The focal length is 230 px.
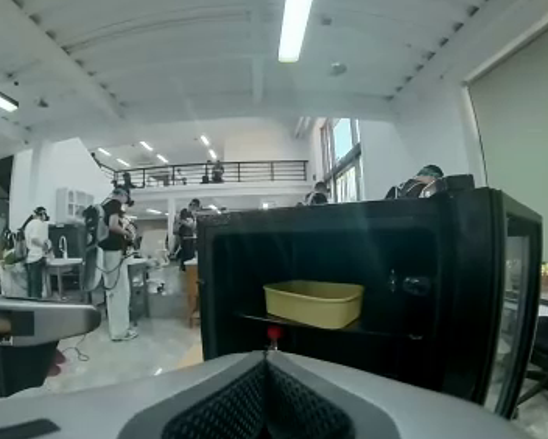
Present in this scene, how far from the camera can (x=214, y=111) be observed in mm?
3051

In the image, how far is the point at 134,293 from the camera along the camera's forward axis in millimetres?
2640

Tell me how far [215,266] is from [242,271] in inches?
2.00

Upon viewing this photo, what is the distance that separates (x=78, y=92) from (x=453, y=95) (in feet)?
14.216

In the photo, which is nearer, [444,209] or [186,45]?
[444,209]

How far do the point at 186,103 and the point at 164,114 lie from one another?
350mm

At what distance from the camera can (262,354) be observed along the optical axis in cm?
9.7

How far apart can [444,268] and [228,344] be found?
13.62 inches

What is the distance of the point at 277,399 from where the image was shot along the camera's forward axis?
3.40 inches

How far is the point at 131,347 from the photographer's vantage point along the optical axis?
1.870 meters

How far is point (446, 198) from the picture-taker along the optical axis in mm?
210

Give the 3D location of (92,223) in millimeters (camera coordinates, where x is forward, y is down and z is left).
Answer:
(1857, 4, 1666)

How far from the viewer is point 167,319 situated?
8.877ft

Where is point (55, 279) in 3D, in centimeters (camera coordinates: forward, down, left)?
(262.0, 80.2, 319.7)

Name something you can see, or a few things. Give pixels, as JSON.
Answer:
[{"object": "fridge door", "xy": [522, 302]}]

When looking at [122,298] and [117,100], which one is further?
[117,100]

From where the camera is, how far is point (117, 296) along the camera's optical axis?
2.067 meters

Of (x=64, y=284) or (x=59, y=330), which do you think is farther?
(x=64, y=284)
